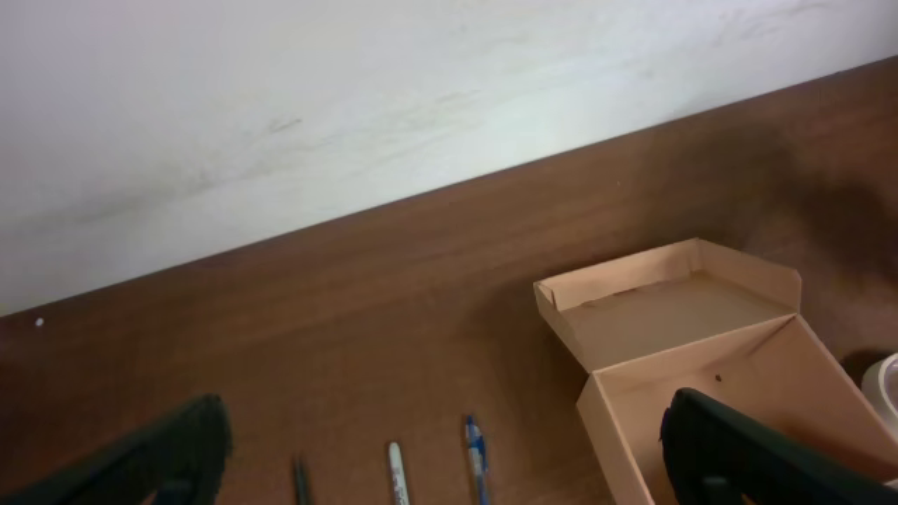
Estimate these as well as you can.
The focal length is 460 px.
Query: Report fingertip-to-blue pen range. Use inches. Digits only.
Result: 15.6
